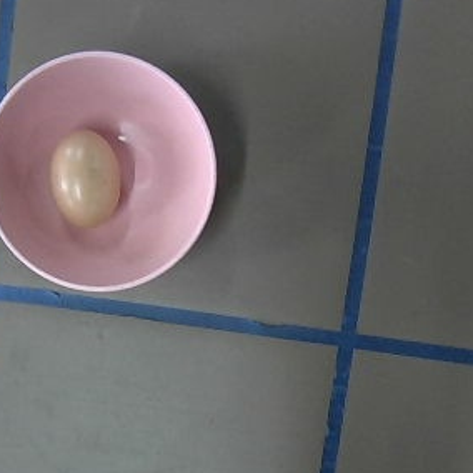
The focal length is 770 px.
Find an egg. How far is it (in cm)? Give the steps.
Position in the image: (85, 169)
Opposite edges: (85, 130), (85, 227)
Apparent span = 227 - 130 = 97 px
Physical span: about 5.9 cm
Depth = focal length * physical span / apparent span = 770 * 5.9 / 97 = 46.8 cm
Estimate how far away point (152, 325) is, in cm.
50.0
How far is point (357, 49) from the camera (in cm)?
48.0
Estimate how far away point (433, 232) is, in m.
0.486
